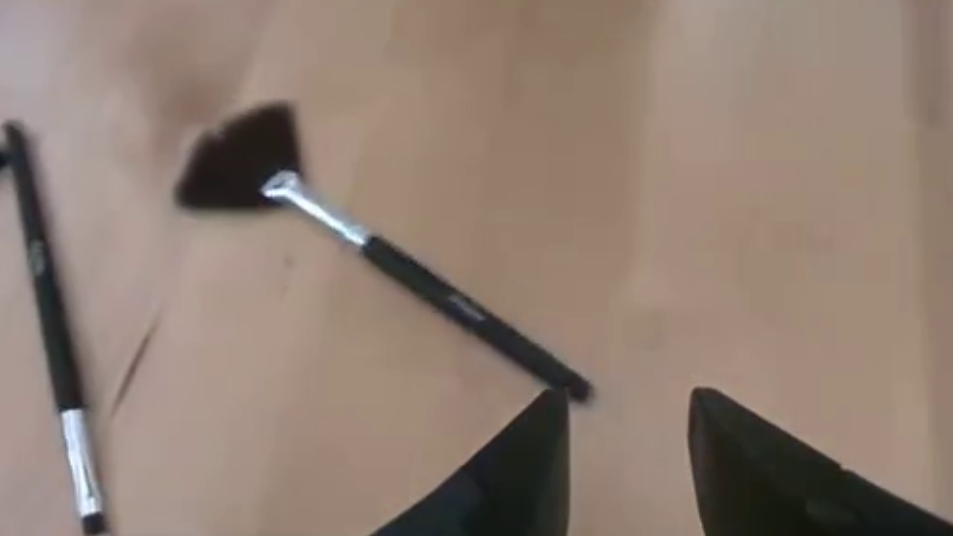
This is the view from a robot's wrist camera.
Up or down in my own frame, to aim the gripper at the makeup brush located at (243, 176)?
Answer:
For pointing at the makeup brush located at (243, 176), the required vertical shift in the gripper's frame is up.
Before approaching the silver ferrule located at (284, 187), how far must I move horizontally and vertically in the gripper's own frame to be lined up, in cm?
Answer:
The in-plane displacement from the gripper axis to the silver ferrule located at (284, 187) amounts to 8.9 cm to the left and 2.8 cm up.
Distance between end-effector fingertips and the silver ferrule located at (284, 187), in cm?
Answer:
The silver ferrule located at (284, 187) is 12.5 cm away.
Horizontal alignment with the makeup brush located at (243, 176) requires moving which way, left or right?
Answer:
Left, judging by the image.
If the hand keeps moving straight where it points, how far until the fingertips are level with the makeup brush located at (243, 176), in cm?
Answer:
Looks like 8.4 cm.
